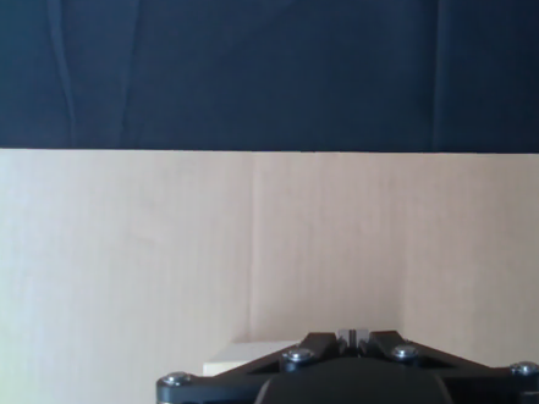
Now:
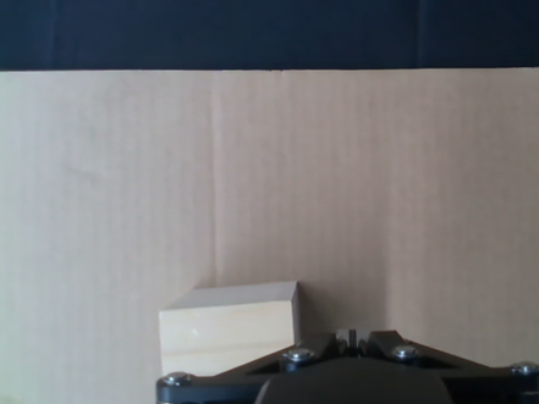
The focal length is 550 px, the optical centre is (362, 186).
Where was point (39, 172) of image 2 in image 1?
[102, 236]
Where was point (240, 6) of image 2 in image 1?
[281, 98]
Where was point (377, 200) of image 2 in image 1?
[395, 267]
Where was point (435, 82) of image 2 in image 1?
[448, 164]
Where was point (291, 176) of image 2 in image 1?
[320, 243]
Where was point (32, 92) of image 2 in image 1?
[102, 167]
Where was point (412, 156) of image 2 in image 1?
[427, 228]
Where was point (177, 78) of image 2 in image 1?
[225, 157]
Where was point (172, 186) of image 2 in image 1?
[216, 250]
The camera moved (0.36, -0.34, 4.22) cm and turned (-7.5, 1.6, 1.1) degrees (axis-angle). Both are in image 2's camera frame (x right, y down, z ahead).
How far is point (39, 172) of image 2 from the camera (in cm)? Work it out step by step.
Match in image 1: (102, 236)
Lens distortion: small
With the camera's turn undone = (102, 236) rotated by (7.5, -1.6, -1.1) degrees = (84, 169)
Parallax in x = 84 - 39 = 45 px
Pixels from centre = 84 - 362 = -278 px
Depth = (focal length * move right - pixels from centre * move ahead) / parallax = (550 * 0.36 - (-278) * 4.22) / 45 = (198 - (-1173.16)) / 45 = 1371.16 / 45 = 30.5 cm
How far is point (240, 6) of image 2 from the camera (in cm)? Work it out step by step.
Match in image 1: (281, 98)
Lens distortion: small
With the camera's turn undone = (281, 98) rotated by (7.5, -1.6, -1.1) degrees = (260, 23)
Parallax in x = 260 - 240 = 20 px
Pixels from centre = 260 - 362 = -102 px
Depth = (focal length * move right - pixels from centre * move ahead) / parallax = (550 * 0.36 - (-102) * 4.22) / 20 = (198 - (-430.44)) / 20 = 628.44 / 20 = 31.4 cm
